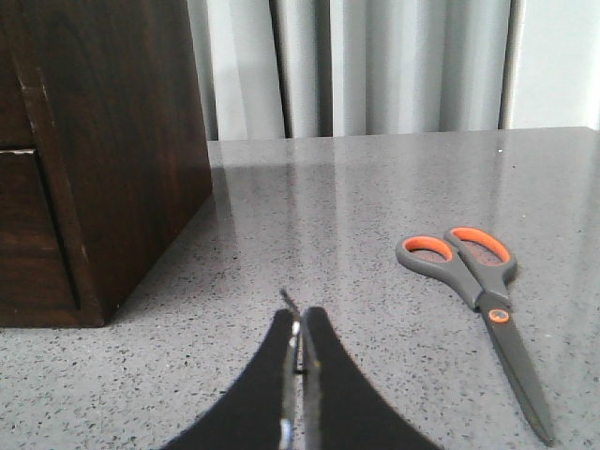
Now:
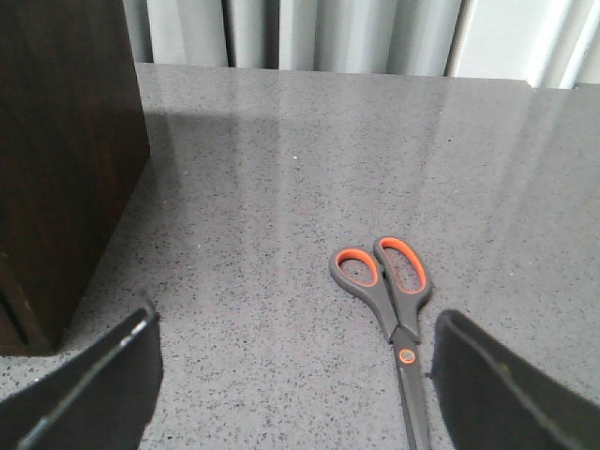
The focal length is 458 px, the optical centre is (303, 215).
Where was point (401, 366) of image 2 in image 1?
[493, 324]
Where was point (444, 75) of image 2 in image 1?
[499, 128]
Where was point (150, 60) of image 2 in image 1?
[215, 139]
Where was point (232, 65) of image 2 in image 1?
[290, 137]
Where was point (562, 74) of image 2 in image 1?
out of view
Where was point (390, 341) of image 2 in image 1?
[476, 307]
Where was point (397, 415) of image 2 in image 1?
[497, 373]
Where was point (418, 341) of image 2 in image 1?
[510, 305]
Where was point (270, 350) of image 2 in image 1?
[335, 319]
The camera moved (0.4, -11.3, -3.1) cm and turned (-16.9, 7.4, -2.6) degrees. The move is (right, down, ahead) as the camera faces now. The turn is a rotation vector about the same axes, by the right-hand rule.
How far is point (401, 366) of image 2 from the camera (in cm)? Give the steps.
In image 1: (493, 324)
Lens distortion: small
With the camera's turn undone = (493, 324) rotated by (16.9, -7.4, 2.6) degrees = (421, 192)
Shift in y = 192 - 366 = -174 px
Pixels from centre = 192 - 215 = -23 px
Depth = (focal length * move down - pixels from centre * move ahead) / shift = (458 * (-11.3) - (-23) * (-3.1)) / (-174) = (-5175.4 - 71.3) / (-174) = -5246.7 / (-174) = 30.2 cm
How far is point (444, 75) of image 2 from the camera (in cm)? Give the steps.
In image 1: (499, 128)
Lens distortion: small
With the camera's turn undone = (499, 128) rotated by (16.9, -7.4, 2.6) degrees = (455, -8)
Shift in y = -8 - 75 = -83 px
Pixels from centre = -8 - 215 = -223 px
Depth = (focal length * move down - pixels from centre * move ahead) / shift = (458 * (-11.3) - (-223) * (-3.1)) / (-83) = (-5175.4 - 691.3) / (-83) = -5866.7 / (-83) = 70.7 cm
